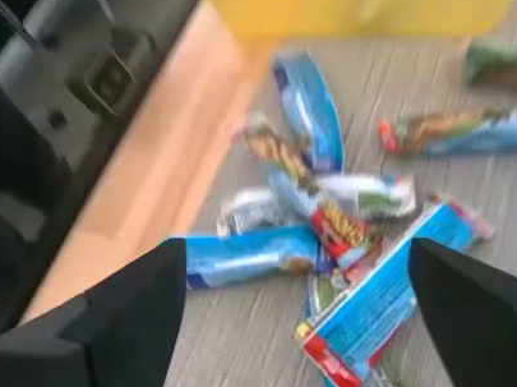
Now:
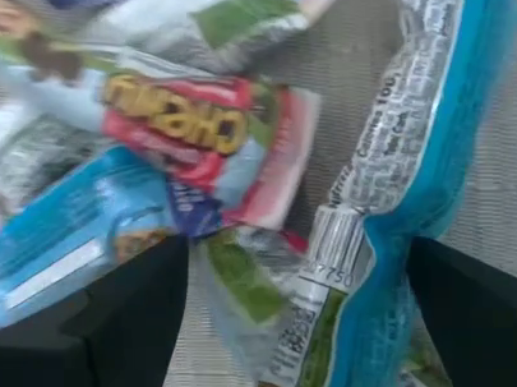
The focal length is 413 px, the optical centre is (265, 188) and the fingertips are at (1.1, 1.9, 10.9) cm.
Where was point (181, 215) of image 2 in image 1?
[319, 261]
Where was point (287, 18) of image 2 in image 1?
[393, 209]
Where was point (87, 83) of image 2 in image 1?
[316, 199]
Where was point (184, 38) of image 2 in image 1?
[350, 199]
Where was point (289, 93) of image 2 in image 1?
[382, 237]
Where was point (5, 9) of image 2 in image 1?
[299, 164]
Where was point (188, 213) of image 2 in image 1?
[321, 261]
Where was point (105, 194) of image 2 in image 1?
[292, 240]
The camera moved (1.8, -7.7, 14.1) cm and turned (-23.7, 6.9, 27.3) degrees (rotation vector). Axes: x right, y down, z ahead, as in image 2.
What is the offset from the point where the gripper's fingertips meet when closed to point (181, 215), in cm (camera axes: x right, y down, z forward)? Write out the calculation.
Match in image 1: (319, 261)
Lens distortion: small
With the camera's turn undone = (319, 261) rotated by (23.7, -6.9, -27.3) degrees = (258, 72)
Shift in y = 72 - 215 = -143 px
Pixels from centre = 72 - 188 = -116 px
Depth = (focal length * move down - pixels from centre * move ahead) / shift = (413 * (-7.7) - (-116) * 14.1) / (-143) = (-3180.1 - (-1635.6)) / (-143) = -1544.5 / (-143) = 10.8 cm
Right of the camera = (x - centre x) * depth / focal length = (181 - 265) * 10.8 / 413 = -2.2 cm
Down from the camera = (y - centre y) * depth / focal length = (215 - 188) * 10.8 / 413 = 0.7 cm
From the fingertips = (right, down, depth) - fingertips = (-2.2, 0.7, 10.8) - (1.1, 1.9, 10.9) = (-3.3, -1.2, -0.1) cm
Is that point where the fingertips would close? maybe
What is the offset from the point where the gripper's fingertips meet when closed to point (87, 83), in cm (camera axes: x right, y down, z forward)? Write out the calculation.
Match in image 1: (316, 199)
Lens distortion: small
With the camera's turn undone = (316, 199) rotated by (23.7, -6.9, -27.3) degrees = (226, 12)
Shift in x = 226 - 87 = 139 px
Pixels from centre = 226 - 265 = -39 px
Depth = (focal length * move right - pixels from centre * move ahead) / shift = (413 * 1.8 - (-39) * 14.1) / 139 = (743.4 - (-549.9)) / 139 = 1293.3 / 139 = 9.3 cm
Right of the camera = (x - centre x) * depth / focal length = (87 - 265) * 9.3 / 413 = -4.0 cm
Down from the camera = (y - centre y) * depth / focal length = (83 - 188) * 9.3 / 413 = -2.4 cm
From the fingertips = (right, down, depth) - fingertips = (-4.0, -2.4, 9.3) - (1.1, 1.9, 10.9) = (-5.1, -4.3, -1.6) cm
Is that point where the fingertips would close? no
